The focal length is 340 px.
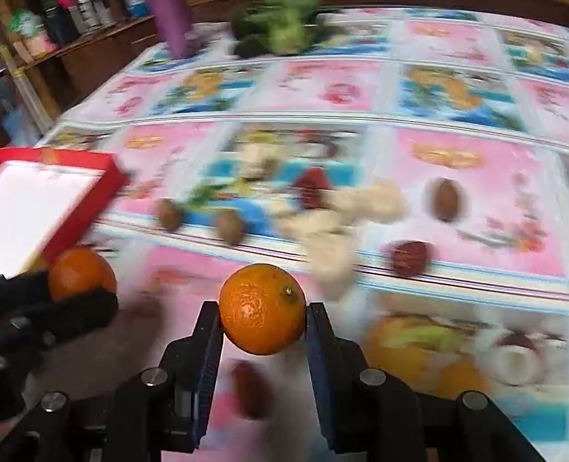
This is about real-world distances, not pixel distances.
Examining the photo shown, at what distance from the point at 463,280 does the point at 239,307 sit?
0.410 feet

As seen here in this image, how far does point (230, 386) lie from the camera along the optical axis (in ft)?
0.494

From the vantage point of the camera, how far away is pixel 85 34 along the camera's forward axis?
1.321 m

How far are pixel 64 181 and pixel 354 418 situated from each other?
0.346 meters

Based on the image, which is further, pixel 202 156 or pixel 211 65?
pixel 211 65

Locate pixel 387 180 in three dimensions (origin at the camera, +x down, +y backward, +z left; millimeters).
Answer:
(-34, -225, -70)

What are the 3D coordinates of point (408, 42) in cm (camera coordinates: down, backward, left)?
(-24.9, -38.8, -16.9)

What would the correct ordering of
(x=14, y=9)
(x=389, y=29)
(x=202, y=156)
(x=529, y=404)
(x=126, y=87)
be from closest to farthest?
(x=529, y=404) → (x=202, y=156) → (x=389, y=29) → (x=126, y=87) → (x=14, y=9)

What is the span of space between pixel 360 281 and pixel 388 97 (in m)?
0.201

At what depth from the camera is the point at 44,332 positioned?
0.330ft

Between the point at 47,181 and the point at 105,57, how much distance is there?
132.8cm

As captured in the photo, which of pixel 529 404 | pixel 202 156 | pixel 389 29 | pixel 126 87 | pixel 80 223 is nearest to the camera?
pixel 529 404

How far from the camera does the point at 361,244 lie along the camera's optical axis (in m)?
0.195

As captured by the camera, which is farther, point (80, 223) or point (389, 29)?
point (389, 29)

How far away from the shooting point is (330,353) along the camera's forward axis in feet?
0.297

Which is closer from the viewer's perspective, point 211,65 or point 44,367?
point 44,367

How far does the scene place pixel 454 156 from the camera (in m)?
0.229

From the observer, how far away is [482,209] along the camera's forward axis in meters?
0.194

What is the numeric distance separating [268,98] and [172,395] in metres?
0.316

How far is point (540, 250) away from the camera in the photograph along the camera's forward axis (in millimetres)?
165

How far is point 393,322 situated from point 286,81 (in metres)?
0.291

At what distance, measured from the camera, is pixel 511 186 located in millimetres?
200

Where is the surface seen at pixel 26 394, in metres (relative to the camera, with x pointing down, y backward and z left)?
(0.106, -0.154, 0.161)
